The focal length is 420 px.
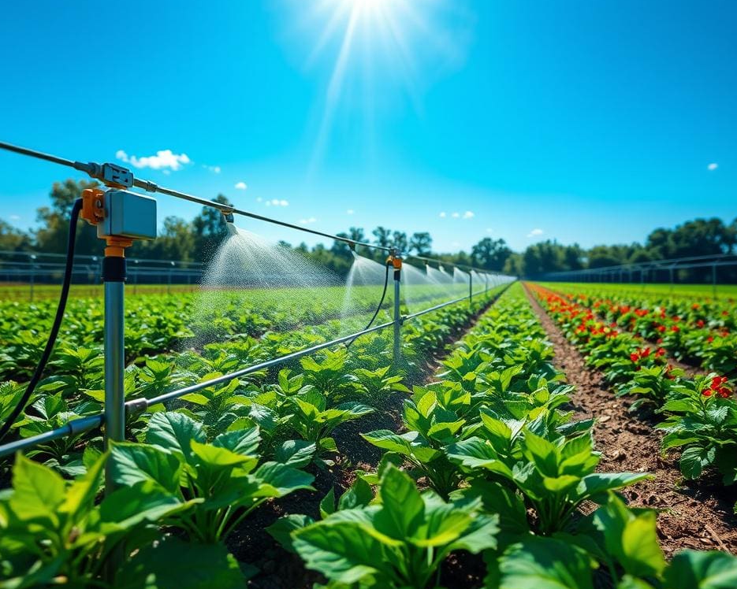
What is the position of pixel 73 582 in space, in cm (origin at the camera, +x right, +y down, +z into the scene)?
(-76, 74, 107)

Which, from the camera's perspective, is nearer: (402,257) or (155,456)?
(155,456)

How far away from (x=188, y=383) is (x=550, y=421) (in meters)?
2.33

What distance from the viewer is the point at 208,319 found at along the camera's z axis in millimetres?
4035

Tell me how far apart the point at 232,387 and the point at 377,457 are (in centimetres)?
103

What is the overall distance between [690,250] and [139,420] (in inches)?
3781

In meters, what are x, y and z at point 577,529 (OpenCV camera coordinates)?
(0.81, 0.92, 1.63)

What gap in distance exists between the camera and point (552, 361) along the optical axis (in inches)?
251

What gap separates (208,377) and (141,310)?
6.26m

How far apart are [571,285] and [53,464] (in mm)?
48870

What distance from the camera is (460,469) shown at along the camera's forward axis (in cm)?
191

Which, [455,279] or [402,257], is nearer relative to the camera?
[402,257]

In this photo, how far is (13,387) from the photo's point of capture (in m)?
2.61

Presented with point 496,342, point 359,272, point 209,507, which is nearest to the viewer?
point 209,507

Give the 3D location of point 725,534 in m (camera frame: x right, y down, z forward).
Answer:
(1.75, 1.18, 2.05)

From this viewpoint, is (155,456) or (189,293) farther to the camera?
(189,293)

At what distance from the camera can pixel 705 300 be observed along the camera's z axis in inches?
506

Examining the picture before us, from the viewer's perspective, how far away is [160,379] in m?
2.84

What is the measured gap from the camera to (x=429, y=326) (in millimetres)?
6367

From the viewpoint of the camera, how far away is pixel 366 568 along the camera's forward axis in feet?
3.92

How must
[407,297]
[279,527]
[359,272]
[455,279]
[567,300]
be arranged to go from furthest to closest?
[567,300], [455,279], [407,297], [359,272], [279,527]

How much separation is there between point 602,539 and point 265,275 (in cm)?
228

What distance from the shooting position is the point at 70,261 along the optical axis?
155 cm
